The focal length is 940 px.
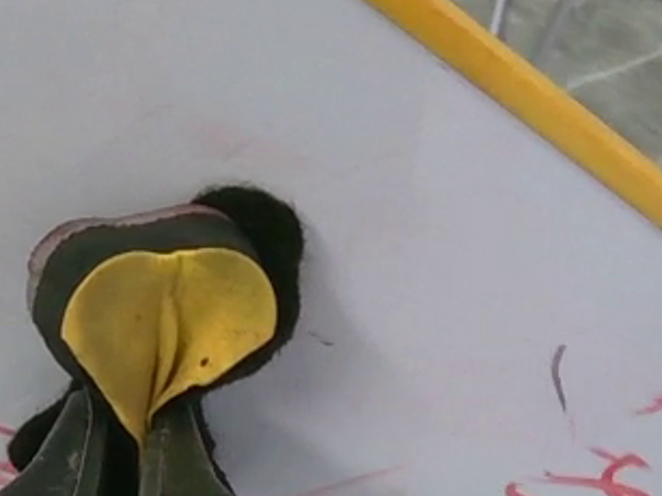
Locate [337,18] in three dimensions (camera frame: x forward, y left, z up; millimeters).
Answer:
(132, 0, 31)

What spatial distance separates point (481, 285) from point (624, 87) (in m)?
0.268

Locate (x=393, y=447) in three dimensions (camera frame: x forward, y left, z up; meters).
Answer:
(0.168, -0.011, -0.035)

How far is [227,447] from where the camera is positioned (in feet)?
0.552

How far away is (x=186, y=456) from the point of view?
4.36 inches

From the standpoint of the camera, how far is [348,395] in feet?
0.539

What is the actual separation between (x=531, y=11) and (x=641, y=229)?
269 mm

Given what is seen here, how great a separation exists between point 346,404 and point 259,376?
0.62 inches

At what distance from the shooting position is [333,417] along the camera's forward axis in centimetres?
16.6

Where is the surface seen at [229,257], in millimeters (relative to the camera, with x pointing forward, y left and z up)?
(130, 14, -1)

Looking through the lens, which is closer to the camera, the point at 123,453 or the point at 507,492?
the point at 123,453

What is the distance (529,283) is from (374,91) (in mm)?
40

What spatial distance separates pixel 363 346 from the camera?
160 mm

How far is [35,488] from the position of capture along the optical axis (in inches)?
3.81

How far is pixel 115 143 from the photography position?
0.141 m

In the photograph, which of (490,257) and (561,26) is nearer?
(490,257)

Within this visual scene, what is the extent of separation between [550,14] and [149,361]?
1.028 ft

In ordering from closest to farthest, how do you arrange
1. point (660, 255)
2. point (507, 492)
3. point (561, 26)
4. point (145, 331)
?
point (145, 331) → point (660, 255) → point (507, 492) → point (561, 26)

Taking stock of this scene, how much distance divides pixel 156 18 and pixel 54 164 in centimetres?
2.8

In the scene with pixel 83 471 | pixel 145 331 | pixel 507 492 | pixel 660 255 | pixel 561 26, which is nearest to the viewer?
pixel 83 471

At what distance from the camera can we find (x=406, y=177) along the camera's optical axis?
14.4 cm

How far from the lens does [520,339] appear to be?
0.157 meters

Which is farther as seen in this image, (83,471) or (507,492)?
(507,492)
